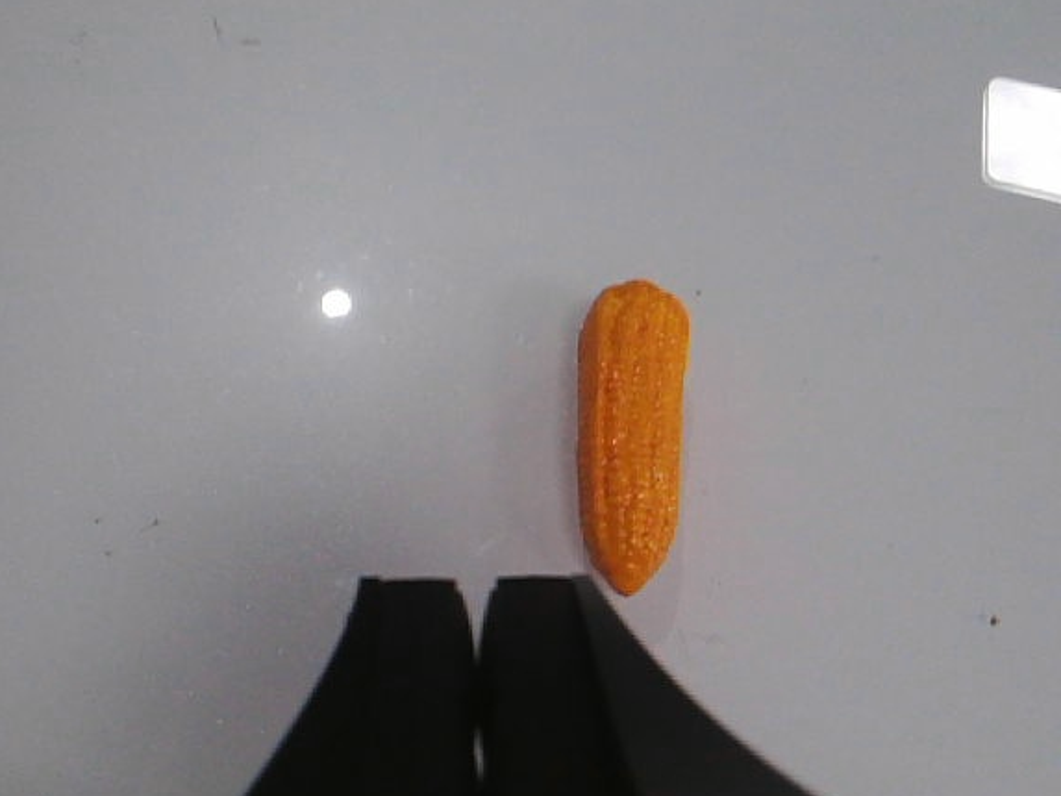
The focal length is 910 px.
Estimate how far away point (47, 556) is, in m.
0.37
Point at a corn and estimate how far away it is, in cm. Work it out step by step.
Location: (636, 337)
Edge pixels: (633, 282), (633, 593)
Size in the image = 593 - 282 = 311 px
True size: about 13.2 cm
Distance from the camera = focal length * true size / size in the image = 910 * 13.2 / 311 = 38.6 cm
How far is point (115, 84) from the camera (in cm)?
48.4
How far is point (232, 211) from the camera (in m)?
0.45
